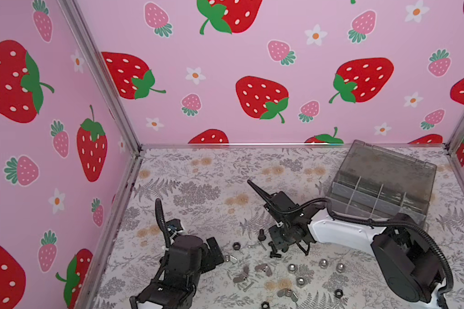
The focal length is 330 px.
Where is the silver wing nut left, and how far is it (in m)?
(241, 276), 0.906 m
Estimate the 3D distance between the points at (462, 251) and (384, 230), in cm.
54.1
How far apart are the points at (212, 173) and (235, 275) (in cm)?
38.4
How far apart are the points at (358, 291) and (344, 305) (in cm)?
5.6
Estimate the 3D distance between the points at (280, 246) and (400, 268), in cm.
39.8
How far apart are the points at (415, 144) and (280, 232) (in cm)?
71.2
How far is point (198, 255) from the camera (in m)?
0.674
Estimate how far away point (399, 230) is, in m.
0.599
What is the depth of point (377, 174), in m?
1.162
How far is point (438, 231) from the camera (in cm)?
101.1
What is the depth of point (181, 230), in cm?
75.9
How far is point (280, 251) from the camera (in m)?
0.965
